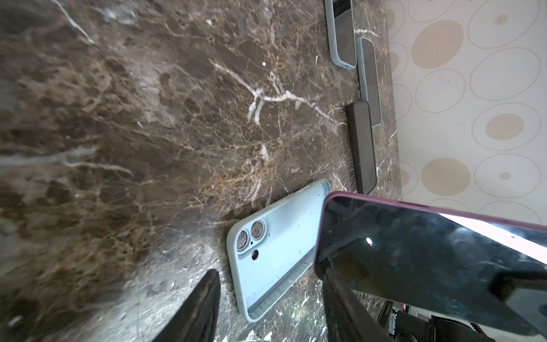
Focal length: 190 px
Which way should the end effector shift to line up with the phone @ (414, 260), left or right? Looks like right.
